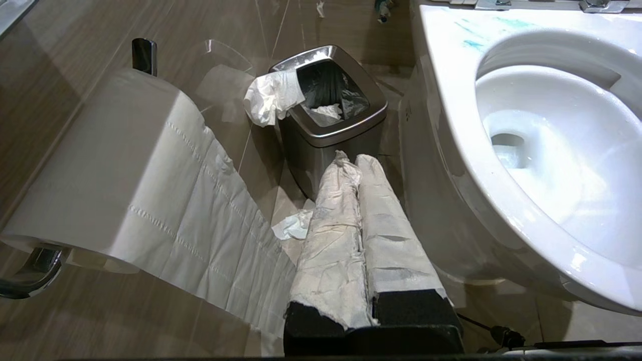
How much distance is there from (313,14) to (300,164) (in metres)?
0.545

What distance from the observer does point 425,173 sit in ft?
2.493

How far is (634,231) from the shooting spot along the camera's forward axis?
0.442 m

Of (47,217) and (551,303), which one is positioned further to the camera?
(551,303)

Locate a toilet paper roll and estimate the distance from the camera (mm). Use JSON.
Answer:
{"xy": [111, 165], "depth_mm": 157}

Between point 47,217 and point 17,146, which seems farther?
point 17,146

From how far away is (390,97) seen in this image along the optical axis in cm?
105.3

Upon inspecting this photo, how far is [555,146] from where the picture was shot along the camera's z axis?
23.25 inches

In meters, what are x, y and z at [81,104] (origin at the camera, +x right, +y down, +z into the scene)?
(-0.173, -0.062, 0.232)

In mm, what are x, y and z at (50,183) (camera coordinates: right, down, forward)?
(-123, -3, 146)

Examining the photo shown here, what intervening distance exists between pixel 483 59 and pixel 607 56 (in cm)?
20.1

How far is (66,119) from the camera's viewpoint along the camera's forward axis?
222 millimetres

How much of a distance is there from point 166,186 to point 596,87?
26.78 inches

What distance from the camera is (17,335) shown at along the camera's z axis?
0.197 metres

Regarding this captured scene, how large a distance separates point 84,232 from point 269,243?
0.833 ft

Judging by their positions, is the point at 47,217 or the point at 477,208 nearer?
the point at 47,217

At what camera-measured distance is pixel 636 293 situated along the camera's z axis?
0.321 metres

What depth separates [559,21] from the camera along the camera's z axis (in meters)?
0.516
